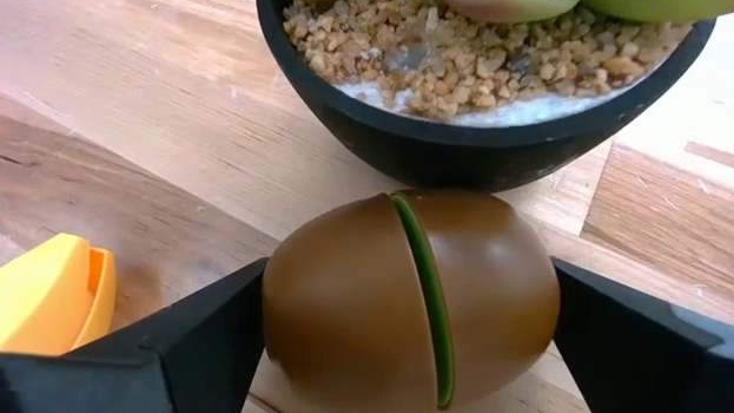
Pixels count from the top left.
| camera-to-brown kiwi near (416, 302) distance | 72 millimetres |
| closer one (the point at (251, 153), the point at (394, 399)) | the point at (394, 399) |
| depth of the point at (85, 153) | 149 millimetres |
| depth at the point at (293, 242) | 85 millimetres |
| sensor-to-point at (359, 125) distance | 74 millimetres |
